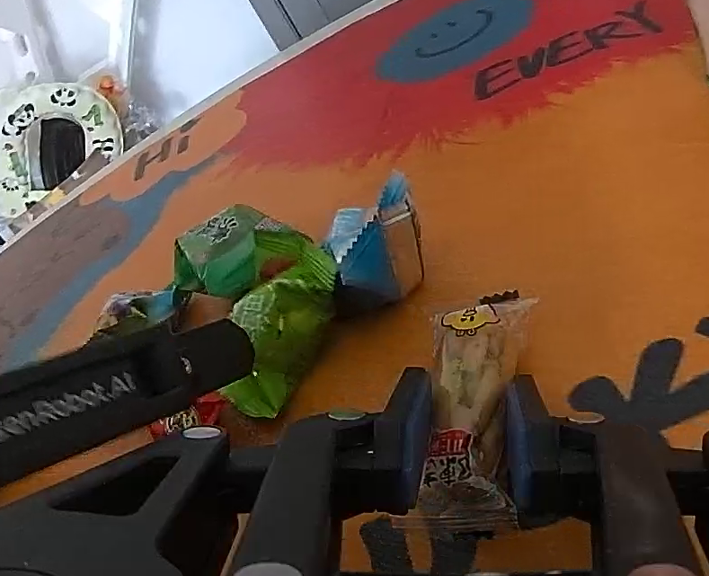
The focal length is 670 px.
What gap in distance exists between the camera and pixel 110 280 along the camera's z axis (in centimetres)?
35.2

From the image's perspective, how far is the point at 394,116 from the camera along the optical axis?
31.3 centimetres

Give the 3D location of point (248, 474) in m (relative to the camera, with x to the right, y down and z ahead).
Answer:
(-0.016, 0.027, 0.095)

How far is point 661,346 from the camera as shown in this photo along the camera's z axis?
158 millimetres

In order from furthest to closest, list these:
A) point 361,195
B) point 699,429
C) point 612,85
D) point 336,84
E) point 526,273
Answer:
point 336,84 → point 361,195 → point 612,85 → point 526,273 → point 699,429

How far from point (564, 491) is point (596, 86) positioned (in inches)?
7.94

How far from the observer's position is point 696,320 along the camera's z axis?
15.7 cm

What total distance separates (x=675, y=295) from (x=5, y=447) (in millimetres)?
162

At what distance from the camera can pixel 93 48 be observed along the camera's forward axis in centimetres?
170.1

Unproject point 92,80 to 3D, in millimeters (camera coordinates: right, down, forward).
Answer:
(-691, -510, 1585)

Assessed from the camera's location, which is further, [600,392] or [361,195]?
[361,195]

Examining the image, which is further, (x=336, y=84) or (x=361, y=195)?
(x=336, y=84)

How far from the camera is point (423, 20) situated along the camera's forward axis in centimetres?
38.5

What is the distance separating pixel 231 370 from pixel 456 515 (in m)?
0.074

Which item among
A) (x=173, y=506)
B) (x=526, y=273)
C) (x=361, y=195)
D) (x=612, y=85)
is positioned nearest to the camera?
(x=173, y=506)

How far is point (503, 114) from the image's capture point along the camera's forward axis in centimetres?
26.8

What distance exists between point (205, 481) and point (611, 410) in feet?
0.351

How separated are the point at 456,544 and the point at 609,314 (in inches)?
2.93

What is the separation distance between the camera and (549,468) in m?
0.094

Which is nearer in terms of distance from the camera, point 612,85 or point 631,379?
point 631,379

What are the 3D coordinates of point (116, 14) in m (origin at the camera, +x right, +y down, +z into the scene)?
(-0.646, -0.688, 1.584)

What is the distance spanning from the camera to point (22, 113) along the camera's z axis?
1.453 m

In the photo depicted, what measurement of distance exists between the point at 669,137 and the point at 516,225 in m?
0.062
